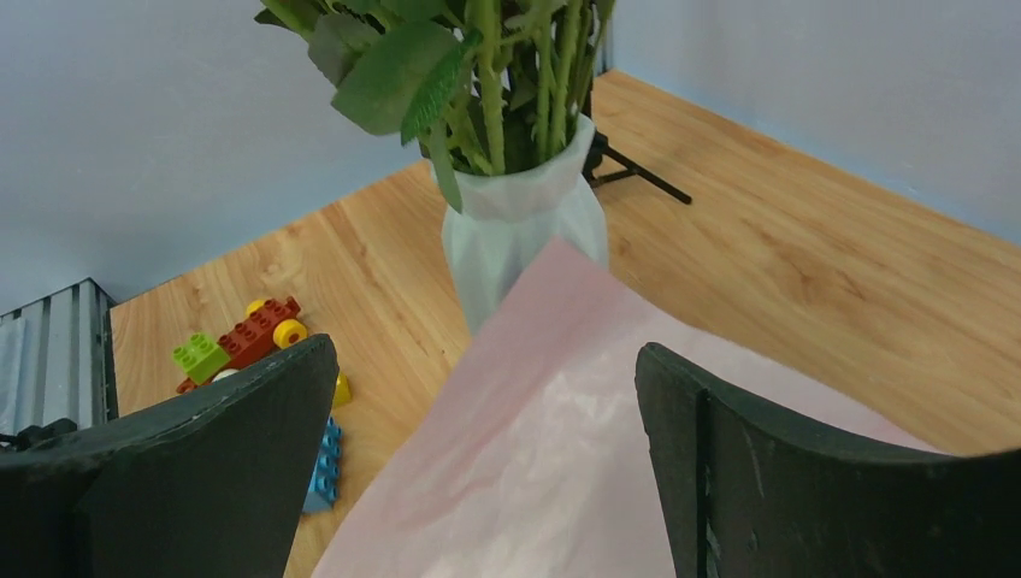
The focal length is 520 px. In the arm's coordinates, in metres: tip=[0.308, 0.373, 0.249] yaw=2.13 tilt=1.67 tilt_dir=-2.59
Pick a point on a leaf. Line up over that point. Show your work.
Leaf: at (377, 89)
Spot straight below the gripper: (536, 531)
Error right in the image ≈ -0.015 m
Error up in the image ≈ 0.027 m
Image right, in the arm's axes = (cos(yaw), sin(yaw)) = (cos(2.13), sin(2.13)) = (-0.531, 0.848)
Image up, in the arm's axes = (-sin(yaw), cos(yaw)) = (-0.848, -0.531)
Move = error right · image right + error up · image up = -0.015 · (-0.531, 0.848) + 0.027 · (-0.848, -0.531) = (-0.015, -0.027) m
Target = tip + move = (0.308, 0.373) + (-0.015, -0.027) = (0.293, 0.346) m
Length of the move = √((-0.015)² + (-0.027)²) = 0.031 m
Lined up before moving (within 0.02 m)? 0.031 ≥ 0.02, so no
